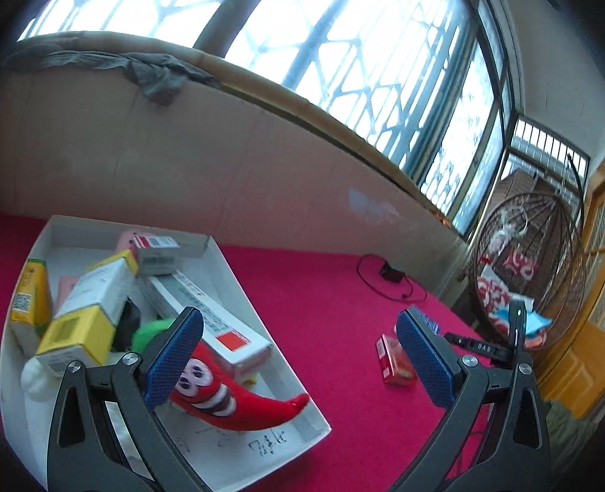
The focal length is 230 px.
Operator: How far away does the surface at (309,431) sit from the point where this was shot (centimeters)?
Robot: 16.1
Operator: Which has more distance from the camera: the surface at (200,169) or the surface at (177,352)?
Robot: surface at (200,169)
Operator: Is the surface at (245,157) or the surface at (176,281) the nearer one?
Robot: surface at (176,281)
